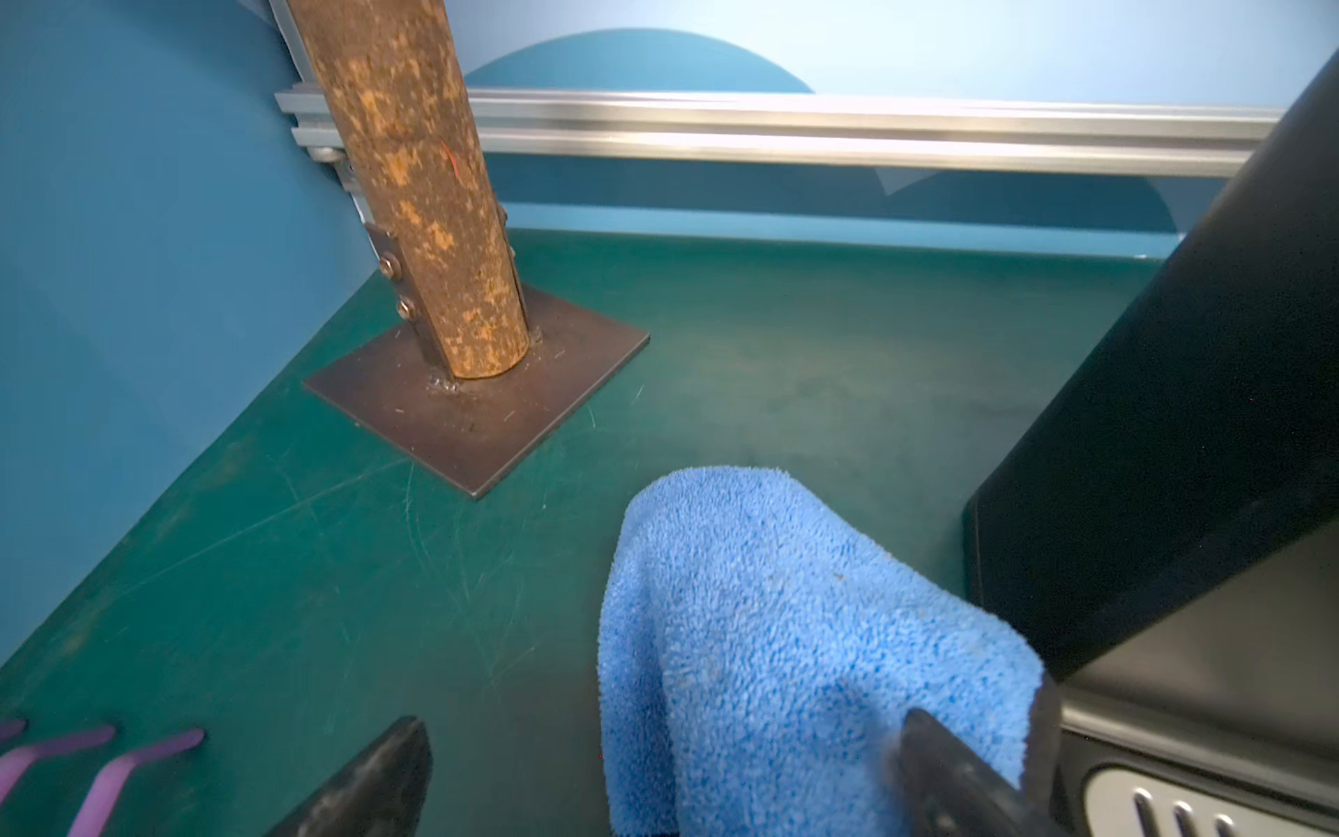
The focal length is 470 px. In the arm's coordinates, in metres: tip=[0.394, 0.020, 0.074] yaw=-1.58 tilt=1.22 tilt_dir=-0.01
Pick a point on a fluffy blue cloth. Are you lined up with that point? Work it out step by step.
Fluffy blue cloth: pixel (782, 616)
Going straight down, the gripper lands at: (666, 764)
Error right in the image ≈ 0.025 m
Error up in the image ≈ 0.012 m
Image right, in the arm's axes = (cos(yaw), sin(yaw)) = (cos(-1.58), sin(-1.58)) = (-0.009, -1.000)
Image up, in the arm's axes = (-sin(yaw), cos(yaw)) = (1.000, -0.009)
Move = error right × image right + error up × image up = 0.025 × (-0.009, -1.000) + 0.012 × (1.000, -0.009) = (0.012, -0.025) m
Target = tip + move = (0.394, 0.020) + (0.012, -0.025) = (0.406, -0.005) m
Length of the move = √(0.012² + (-0.025)²) = 0.028 m
Lined up (within 0.02 m)? 0.028 ≥ 0.02, so no
